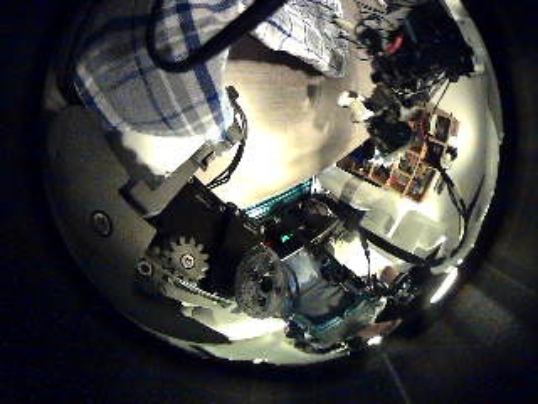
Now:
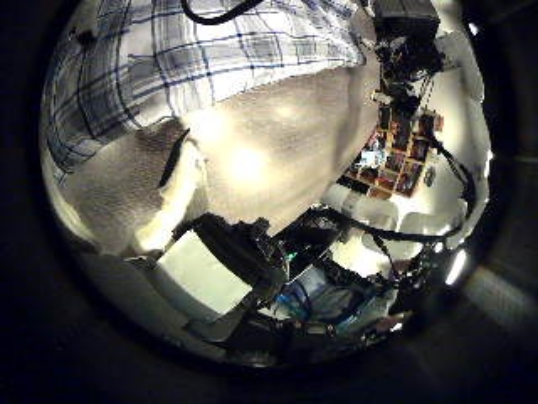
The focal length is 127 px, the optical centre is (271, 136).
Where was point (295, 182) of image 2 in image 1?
[285, 146]
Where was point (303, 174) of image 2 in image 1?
[294, 140]
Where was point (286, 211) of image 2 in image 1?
[276, 175]
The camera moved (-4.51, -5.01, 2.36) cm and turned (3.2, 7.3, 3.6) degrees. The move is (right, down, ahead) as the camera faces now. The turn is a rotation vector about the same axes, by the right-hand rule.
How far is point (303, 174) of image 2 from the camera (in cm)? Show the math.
In image 1: (294, 140)
Lens distortion: small
Without the rotation = (294, 140) rotated by (-3.2, -7.3, -3.6) degrees = (278, 146)
Disparity in y = 146 - 174 = -28 px
Pixels from centre = 146 - 136 = 10 px
Depth = (focal length · move down - pixels from centre · move ahead) / disparity = (127 · (-5.01) - 10 · 2.36) / (-28) = (-636.27 - 23.6) / (-28) = -659.87 / (-28) = 23.6 cm
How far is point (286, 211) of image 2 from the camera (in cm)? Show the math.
In image 1: (276, 175)
Lens distortion: too large to triangulate
Depth ≈ 22.3 cm
